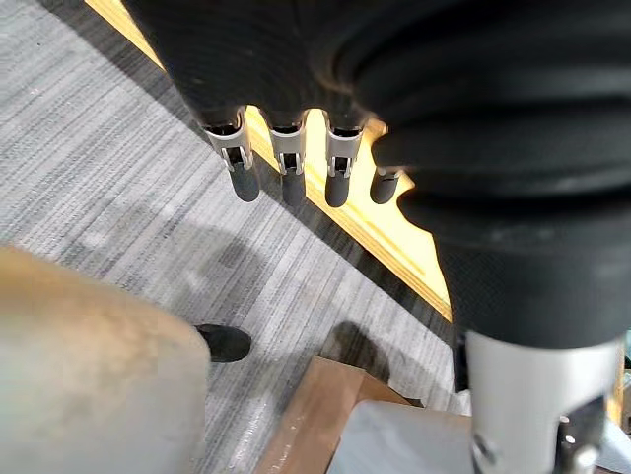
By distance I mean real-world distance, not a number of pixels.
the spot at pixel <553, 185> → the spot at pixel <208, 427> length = 63.7 cm
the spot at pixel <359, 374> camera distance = 50.3 cm
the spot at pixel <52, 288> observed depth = 9.1 cm
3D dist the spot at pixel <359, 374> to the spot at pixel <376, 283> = 30.0 cm
